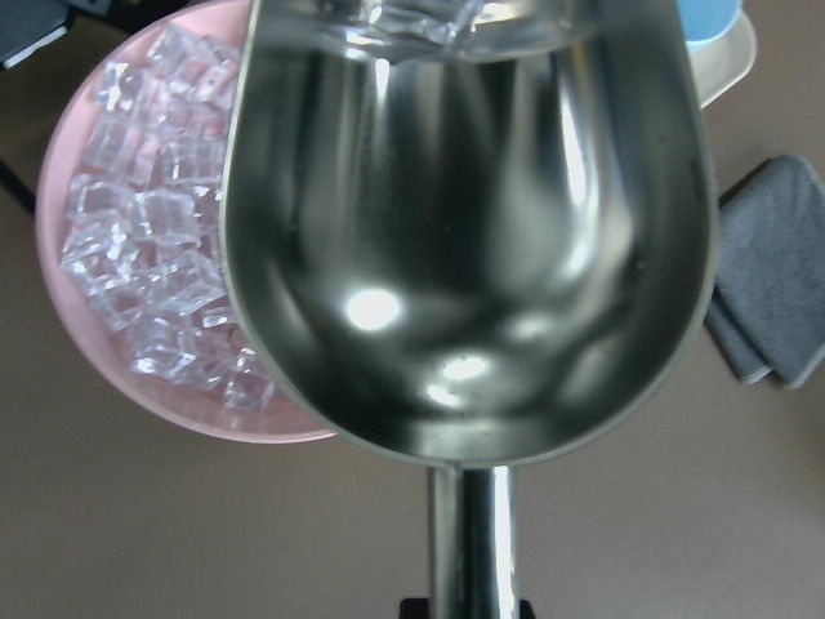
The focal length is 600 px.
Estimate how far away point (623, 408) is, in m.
0.125
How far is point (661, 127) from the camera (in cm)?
12.7
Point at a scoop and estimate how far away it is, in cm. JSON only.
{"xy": [468, 244], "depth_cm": 13.6}
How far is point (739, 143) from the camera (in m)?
0.409
